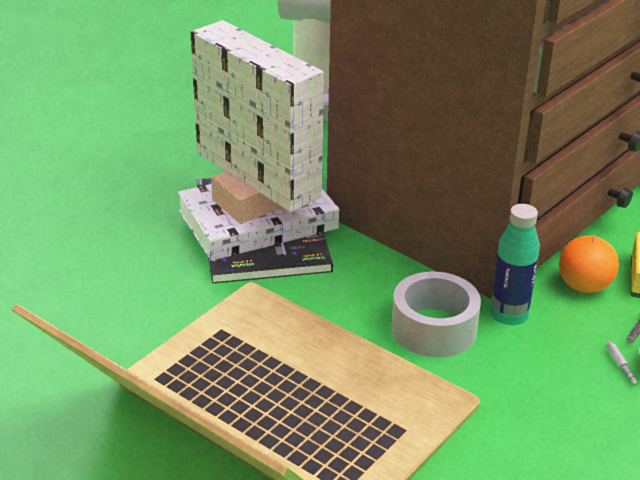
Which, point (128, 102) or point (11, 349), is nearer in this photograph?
point (11, 349)

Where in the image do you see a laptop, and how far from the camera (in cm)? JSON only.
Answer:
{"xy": [291, 391], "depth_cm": 122.8}

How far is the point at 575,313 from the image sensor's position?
1365 mm

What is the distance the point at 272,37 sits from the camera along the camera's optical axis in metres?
1.985

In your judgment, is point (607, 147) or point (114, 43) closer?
point (607, 147)

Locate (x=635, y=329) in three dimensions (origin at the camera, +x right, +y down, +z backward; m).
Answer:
(0.373, 0.106, -1.324)

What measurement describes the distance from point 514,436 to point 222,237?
44.7 centimetres

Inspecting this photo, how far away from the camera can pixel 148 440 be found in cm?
118.1

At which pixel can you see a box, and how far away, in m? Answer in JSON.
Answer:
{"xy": [258, 113], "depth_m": 1.356}

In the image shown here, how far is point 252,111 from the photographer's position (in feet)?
4.474

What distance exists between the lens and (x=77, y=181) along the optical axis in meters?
1.591

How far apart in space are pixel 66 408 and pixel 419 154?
1.672 ft

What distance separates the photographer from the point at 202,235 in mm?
1434

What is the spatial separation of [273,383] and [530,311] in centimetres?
34.2

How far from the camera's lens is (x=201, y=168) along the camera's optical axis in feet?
5.329

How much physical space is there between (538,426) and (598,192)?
0.390m

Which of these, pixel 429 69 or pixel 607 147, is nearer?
pixel 429 69

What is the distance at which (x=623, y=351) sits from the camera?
4.295 ft

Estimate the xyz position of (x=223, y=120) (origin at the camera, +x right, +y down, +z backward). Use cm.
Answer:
(-12.2, -15.1, -142.0)
